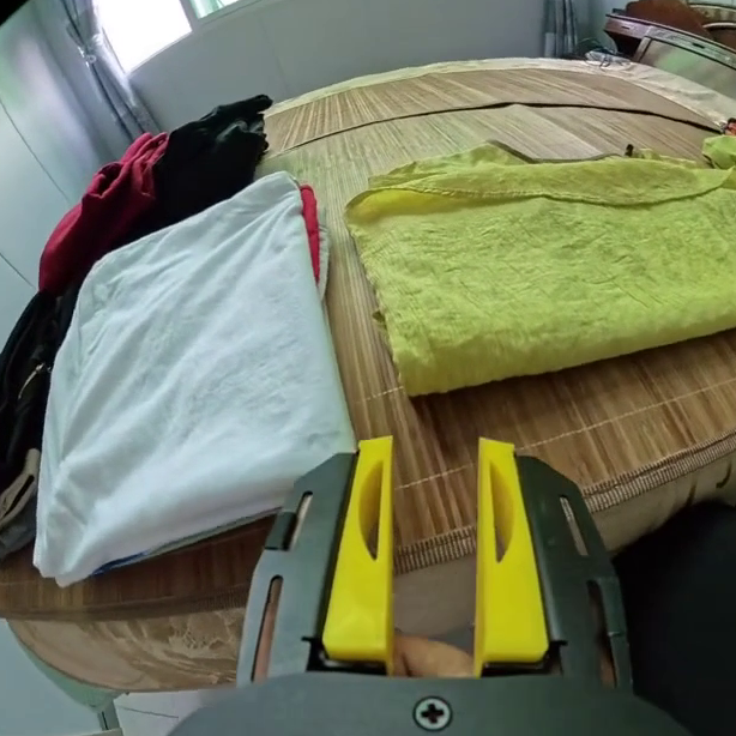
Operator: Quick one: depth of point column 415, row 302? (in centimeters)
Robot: 30.1 centimeters
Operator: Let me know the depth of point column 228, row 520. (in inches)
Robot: 8.4 inches
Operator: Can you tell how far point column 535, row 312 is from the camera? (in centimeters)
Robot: 26.0 centimeters
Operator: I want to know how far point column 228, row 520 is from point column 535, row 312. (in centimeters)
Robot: 28.5 centimeters
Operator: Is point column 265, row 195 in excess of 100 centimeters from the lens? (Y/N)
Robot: N
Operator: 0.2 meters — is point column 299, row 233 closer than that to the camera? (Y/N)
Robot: N
